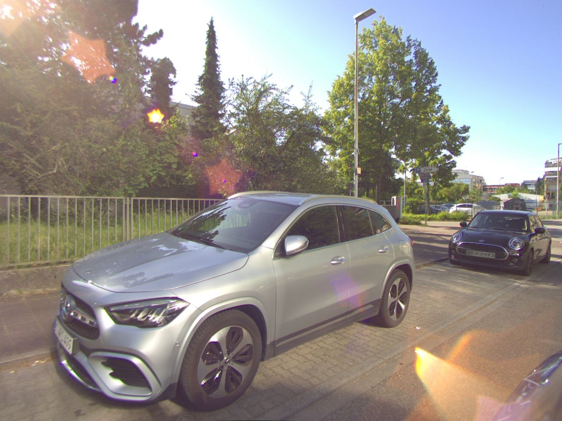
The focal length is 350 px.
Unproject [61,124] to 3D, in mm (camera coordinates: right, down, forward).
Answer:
(-5509, -2091, 8344)

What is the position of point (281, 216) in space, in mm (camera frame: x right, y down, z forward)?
(0, 58, 3404)

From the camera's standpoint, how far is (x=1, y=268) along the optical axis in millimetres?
5058

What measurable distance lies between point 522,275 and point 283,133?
290 inches

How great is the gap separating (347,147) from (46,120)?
68.3ft

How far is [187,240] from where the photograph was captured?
3205 mm

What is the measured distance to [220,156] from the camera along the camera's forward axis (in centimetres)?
1212

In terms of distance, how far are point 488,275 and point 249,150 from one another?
777 cm

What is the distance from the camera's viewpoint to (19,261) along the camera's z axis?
4934mm

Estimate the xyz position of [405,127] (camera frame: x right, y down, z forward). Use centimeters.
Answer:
(834, -538, 2412)

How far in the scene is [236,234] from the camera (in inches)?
181

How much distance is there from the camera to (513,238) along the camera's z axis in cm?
847

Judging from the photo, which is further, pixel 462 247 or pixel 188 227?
pixel 462 247

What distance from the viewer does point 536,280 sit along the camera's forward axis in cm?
778

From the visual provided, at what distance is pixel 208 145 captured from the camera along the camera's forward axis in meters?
14.3

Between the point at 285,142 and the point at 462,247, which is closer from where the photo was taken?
the point at 462,247

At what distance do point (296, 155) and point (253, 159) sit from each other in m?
1.66

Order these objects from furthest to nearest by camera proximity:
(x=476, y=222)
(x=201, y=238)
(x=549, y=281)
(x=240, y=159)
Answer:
(x=240, y=159) → (x=476, y=222) → (x=549, y=281) → (x=201, y=238)

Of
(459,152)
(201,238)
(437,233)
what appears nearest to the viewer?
(201,238)

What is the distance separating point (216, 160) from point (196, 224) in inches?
323

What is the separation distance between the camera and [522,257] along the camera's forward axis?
27.4 feet

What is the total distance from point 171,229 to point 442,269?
6977mm

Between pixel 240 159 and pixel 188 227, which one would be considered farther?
pixel 240 159
